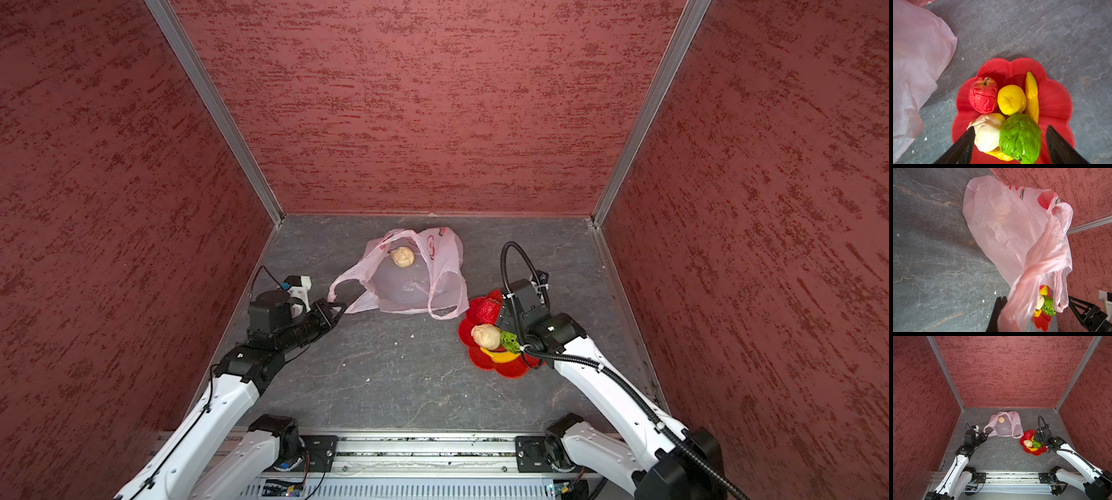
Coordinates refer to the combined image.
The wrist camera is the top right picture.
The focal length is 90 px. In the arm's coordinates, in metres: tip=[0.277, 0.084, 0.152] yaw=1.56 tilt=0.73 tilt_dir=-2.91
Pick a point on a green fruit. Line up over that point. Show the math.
Green fruit: pixel (1020, 136)
Going straight down, the gripper lands at: (1016, 121)
Gap right in the picture ~ 0.007 m
Gap up in the picture ~ -0.019 m
Picture right, in the arm's axes = (cos(yaw), sin(yaw)) = (cos(1.56), sin(1.56)) = (0.011, 1.000)
Picture up, in the arm's axes = (-sin(yaw), cos(yaw)) = (-1.000, 0.011)
Move = gap right * picture right + gap up * picture up = 0.007 * (0.011, 1.000) + (-0.019) * (-1.000, 0.011) = (0.019, 0.007) m
New position = tip + move = (0.277, 0.084) + (0.019, 0.007) = (0.296, 0.091) m
Distance to move = sqrt(0.019**2 + 0.007**2) = 0.02025 m
Lined up before moving (within 0.02 m)? 0.02025 >= 0.02, so no
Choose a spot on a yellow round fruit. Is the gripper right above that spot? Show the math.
Yellow round fruit: pixel (1011, 99)
Going straight down, the gripper lands at: (1016, 121)
Gap right in the picture ~ -0.011 m
Gap up in the picture ~ 0.034 m
Picture right, in the arm's axes = (cos(yaw), sin(yaw)) = (cos(1.56), sin(1.56)) = (0.011, 1.000)
Picture up, in the arm's axes = (-sin(yaw), cos(yaw)) = (-1.000, 0.011)
Move = gap right * picture right + gap up * picture up = -0.011 * (0.011, 1.000) + 0.034 * (-1.000, 0.011) = (-0.034, -0.011) m
New position = tip + move = (0.277, 0.084) + (-0.034, -0.011) = (0.243, 0.073) m
Distance to move = sqrt((-0.034)**2 + (-0.011)**2) = 0.036 m
Lined up (within 0.02 m)? 0.036 >= 0.02, so no
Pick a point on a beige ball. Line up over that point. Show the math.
Beige ball: pixel (987, 133)
Going straight down, the gripper lands at: (1016, 121)
Gap right in the picture ~ -0.056 m
Gap up in the picture ~ -0.025 m
Picture right, in the arm's axes = (cos(yaw), sin(yaw)) = (cos(1.56), sin(1.56)) = (0.011, 1.000)
Picture up, in the arm's axes = (-sin(yaw), cos(yaw)) = (-1.000, 0.011)
Move = gap right * picture right + gap up * picture up = -0.056 * (0.011, 1.000) + (-0.025) * (-1.000, 0.011) = (0.024, -0.056) m
New position = tip + move = (0.277, 0.084) + (0.024, -0.056) = (0.301, 0.028) m
Distance to move = sqrt(0.024**2 + (-0.056)**2) = 0.061 m
Lined up before moving (within 0.02 m)? 0.061 >= 0.02, so no
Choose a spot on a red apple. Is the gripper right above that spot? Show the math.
Red apple: pixel (983, 95)
Going straight down, the gripper lands at: (1016, 121)
Gap right in the picture ~ -0.061 m
Gap up in the picture ~ 0.041 m
Picture right, in the arm's axes = (cos(yaw), sin(yaw)) = (cos(1.56), sin(1.56)) = (0.011, 1.000)
Picture up, in the arm's axes = (-sin(yaw), cos(yaw)) = (-1.000, 0.011)
Move = gap right * picture right + gap up * picture up = -0.061 * (0.011, 1.000) + 0.041 * (-1.000, 0.011) = (-0.042, -0.061) m
New position = tip + move = (0.277, 0.084) + (-0.042, -0.061) = (0.235, 0.023) m
Distance to move = sqrt((-0.042)**2 + (-0.061)**2) = 0.074 m
Lined up (within 0.02 m)? 0.074 >= 0.02, so no
